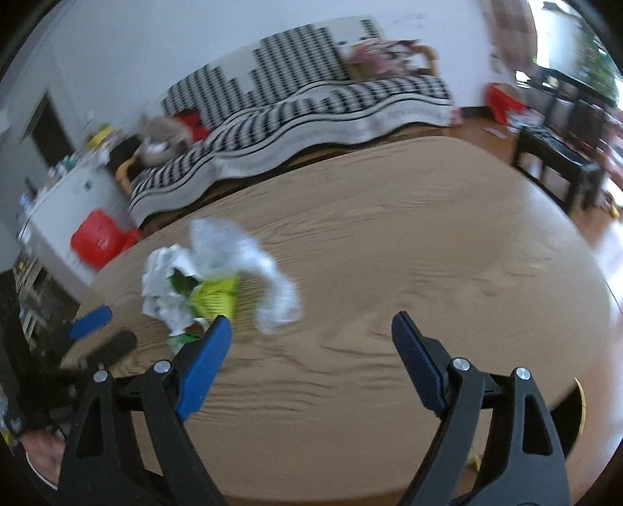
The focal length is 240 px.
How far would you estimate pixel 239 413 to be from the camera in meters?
0.197

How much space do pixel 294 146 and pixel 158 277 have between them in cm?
78.2

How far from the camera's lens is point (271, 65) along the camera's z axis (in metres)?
1.077

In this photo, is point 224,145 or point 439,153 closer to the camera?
point 439,153

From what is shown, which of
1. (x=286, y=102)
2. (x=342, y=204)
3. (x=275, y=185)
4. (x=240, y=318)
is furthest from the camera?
(x=286, y=102)

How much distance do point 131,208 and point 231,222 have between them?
101.1 cm

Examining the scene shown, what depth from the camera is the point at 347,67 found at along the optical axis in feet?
3.486

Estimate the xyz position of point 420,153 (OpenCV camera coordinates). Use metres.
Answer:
(0.217, -0.206, 0.414)

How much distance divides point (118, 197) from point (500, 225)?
2.116 metres

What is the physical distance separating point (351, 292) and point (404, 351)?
0.544ft

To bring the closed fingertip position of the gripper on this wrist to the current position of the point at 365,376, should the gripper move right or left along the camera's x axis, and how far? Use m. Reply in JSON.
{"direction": "right", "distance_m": 0.047}

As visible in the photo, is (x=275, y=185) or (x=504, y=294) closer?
(x=504, y=294)

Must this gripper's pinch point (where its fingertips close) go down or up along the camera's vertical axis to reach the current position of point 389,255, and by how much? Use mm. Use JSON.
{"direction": "up", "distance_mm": 37}

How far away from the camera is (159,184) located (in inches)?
37.75

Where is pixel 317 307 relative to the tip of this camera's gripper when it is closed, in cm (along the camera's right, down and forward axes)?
(0.4, 2.1, 13.3)

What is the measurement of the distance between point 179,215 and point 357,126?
0.934 metres

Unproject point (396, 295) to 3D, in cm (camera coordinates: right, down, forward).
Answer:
(8.9, 4.2, 24.0)

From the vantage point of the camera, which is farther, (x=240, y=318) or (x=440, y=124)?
(x=440, y=124)

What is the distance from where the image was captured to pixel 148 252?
0.508m

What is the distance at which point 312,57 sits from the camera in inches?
41.36

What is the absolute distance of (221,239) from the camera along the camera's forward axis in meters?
0.263

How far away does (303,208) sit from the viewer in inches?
15.75

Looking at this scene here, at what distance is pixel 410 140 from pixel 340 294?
0.409 meters

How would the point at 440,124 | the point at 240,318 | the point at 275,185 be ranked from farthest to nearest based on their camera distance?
the point at 440,124 → the point at 275,185 → the point at 240,318

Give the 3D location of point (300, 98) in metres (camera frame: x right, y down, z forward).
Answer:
(-0.061, -0.805, 1.030)

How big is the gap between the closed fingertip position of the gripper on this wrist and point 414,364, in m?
0.062

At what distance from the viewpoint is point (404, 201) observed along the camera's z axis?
0.334 meters
